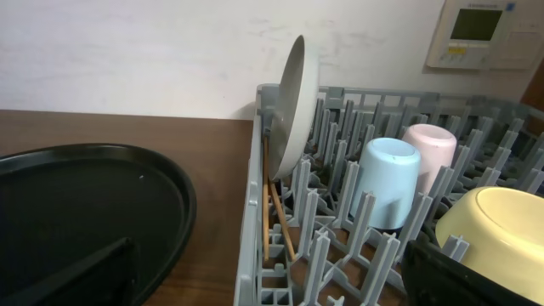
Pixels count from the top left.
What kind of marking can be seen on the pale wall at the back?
The wall has a faint, mottled pattern of slightly darker streaks.
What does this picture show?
A grey dish rack holding a white plate, blue and pink cups, a yellow bowl and a pair of thin brown sticks stands on a brown table beside a round black tray, with a control panel on the wall behind.
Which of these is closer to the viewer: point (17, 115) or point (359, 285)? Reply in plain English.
Point (359, 285), I think.
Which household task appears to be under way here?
Loading or unloading a dish rack
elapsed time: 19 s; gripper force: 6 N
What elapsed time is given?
The elapsed time is 19 s.
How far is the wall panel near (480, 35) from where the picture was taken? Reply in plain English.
54.7 centimetres from the camera.
